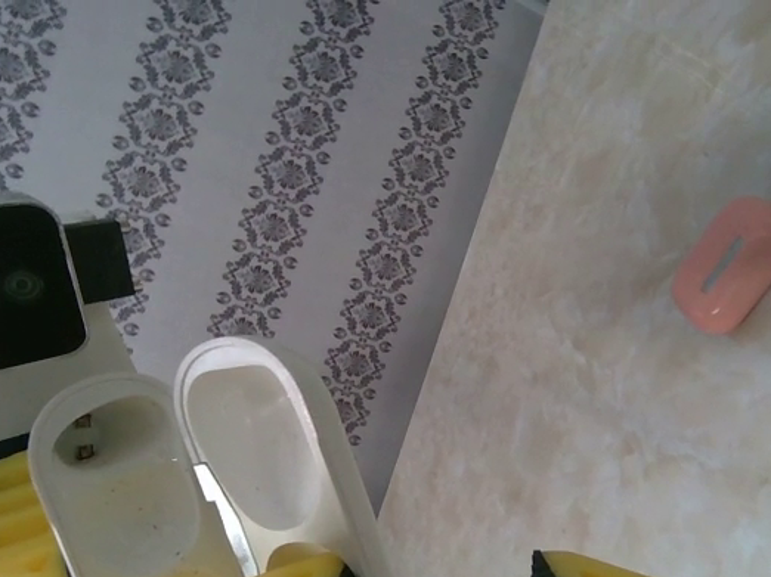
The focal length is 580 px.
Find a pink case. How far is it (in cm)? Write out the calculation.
Position in the image: (736, 263)
Endpoints: (702, 236), (768, 290)
Size in pixels = sqrt((768 - 702)^2 + (290 - 236)^2) = 85 px
Physical size ≈ 3.9 cm
Distance from the camera = focal length * physical size / size in pixels = 580 * 3.9 / 85 = 26.6 cm
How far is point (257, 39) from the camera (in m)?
0.60
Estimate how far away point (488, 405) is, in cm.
48.2
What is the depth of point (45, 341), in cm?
15.1
